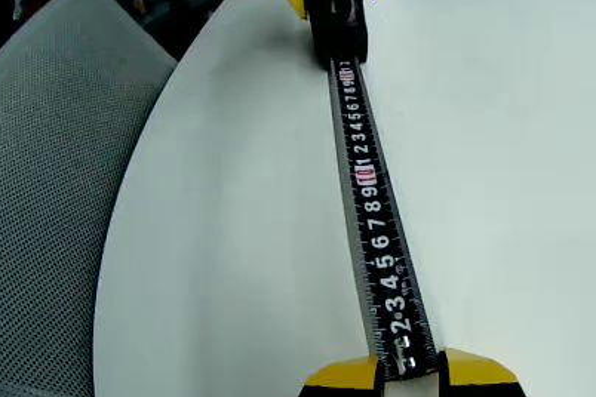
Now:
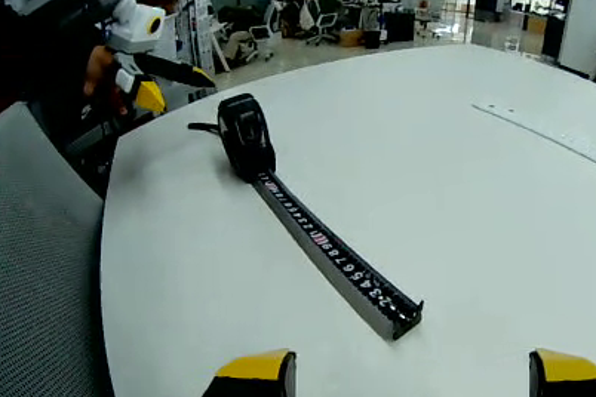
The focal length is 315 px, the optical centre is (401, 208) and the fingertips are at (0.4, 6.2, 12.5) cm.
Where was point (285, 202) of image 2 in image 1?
[351, 102]
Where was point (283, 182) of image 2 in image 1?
[365, 78]
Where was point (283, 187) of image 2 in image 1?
[362, 84]
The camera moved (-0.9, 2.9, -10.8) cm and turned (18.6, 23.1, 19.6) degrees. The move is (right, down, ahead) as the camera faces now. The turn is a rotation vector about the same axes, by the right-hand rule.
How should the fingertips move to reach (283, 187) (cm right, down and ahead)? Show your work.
Same point in image 1: (362, 84)
Lens distortion: small
Corrected for the turn = (362, 84) rotated by (-18.6, -23.1, -19.6) degrees = (200, 226)
Parallax in x = 200 - 283 = -83 px
Pixels from centre = 200 - 401 = -201 px
Depth = (focal length * move right - pixels from centre * move ahead) / parallax = (315 * (-0.9) - (-201) * (-10.8)) / (-83) = (-283.5 - 2170.8) / (-83) = -2454.3 / (-83) = 29.6 cm
Right of the camera ≈ -11.6 cm
Down from the camera ≈ -2.1 cm
From the fingertips = (right, down, depth) - fingertips = (-11.6, -2.1, 29.6) - (0.4, 6.2, 12.5) = (-12.0, -8.3, 17.1) cm
Between the fingers? no
